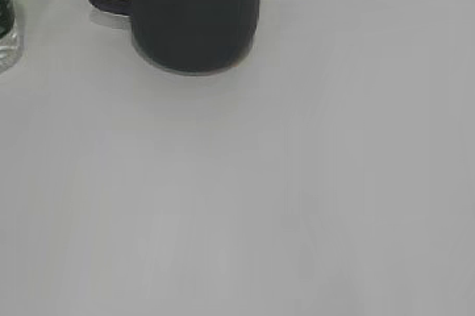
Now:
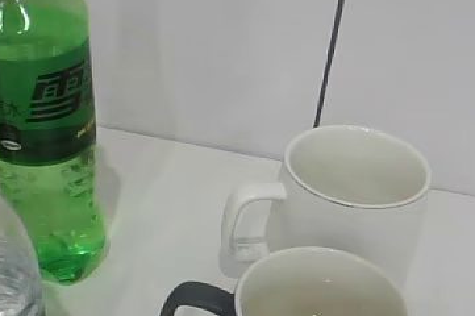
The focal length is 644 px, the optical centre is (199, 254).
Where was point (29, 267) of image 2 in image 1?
out of view
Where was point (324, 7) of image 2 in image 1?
out of view
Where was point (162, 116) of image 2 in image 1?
out of view
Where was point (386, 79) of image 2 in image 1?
out of view
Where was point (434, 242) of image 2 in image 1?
out of view
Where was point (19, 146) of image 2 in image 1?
out of view
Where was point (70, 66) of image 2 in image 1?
out of view
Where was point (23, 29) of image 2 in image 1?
out of view
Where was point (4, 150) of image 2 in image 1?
out of view
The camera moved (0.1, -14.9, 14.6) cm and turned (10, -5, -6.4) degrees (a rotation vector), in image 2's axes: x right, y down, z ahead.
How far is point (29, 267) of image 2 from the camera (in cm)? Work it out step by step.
Match in image 1: out of view, so can't triangulate
Depth ≈ 26.1 cm
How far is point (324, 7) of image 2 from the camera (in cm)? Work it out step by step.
Match in image 1: out of view, so can't triangulate
Depth ≈ 42.5 cm
